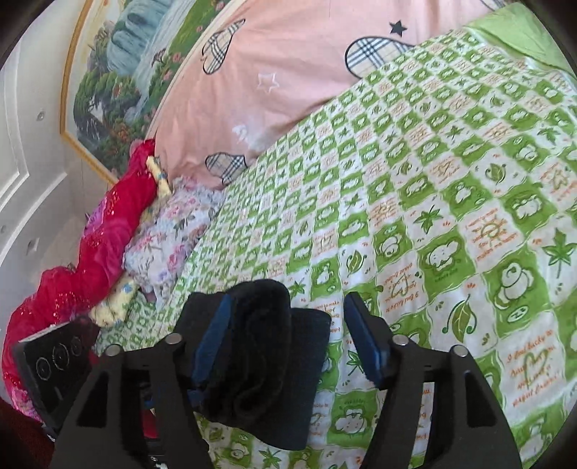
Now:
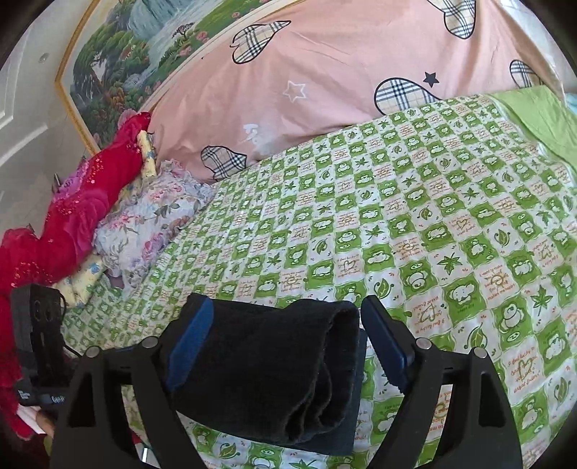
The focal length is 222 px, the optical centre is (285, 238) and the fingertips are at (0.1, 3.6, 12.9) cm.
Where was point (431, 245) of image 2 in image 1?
[409, 202]
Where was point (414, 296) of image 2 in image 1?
[386, 265]
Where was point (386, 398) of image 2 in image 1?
[348, 391]
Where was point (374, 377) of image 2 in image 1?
[339, 365]
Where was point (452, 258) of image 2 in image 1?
[431, 212]
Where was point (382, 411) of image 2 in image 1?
[342, 406]
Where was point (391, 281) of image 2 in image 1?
[364, 252]
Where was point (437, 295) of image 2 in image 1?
[411, 262]
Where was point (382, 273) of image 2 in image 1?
[355, 245]
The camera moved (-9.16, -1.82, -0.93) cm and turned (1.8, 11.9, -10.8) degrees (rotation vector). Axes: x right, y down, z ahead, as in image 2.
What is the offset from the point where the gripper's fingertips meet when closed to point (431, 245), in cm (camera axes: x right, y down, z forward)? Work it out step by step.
In image 1: (409, 202)
Lens distortion: too large to triangulate
Depth ≈ 22.4 cm
Right of the camera ≈ 17.5 cm
Down from the camera ≈ 0.9 cm
Offset = (right, down, depth) - fingertips = (17.5, 0.9, 22.4) - (0.1, 3.6, 12.9) = (17.4, -2.7, 9.5) cm
If I closed now, would that point be between the fingertips? no
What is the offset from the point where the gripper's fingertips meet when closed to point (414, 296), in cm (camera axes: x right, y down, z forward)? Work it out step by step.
In image 1: (386, 265)
Lens distortion: too large to triangulate
Depth ≈ 19.6 cm
Right of the camera ≈ 13.4 cm
Down from the camera ≈ 6.0 cm
Offset = (right, down, depth) - fingertips = (13.4, 6.0, 19.6) - (0.1, 3.6, 12.9) = (13.3, 2.4, 6.7) cm
If I closed now, would that point be between the fingertips? no
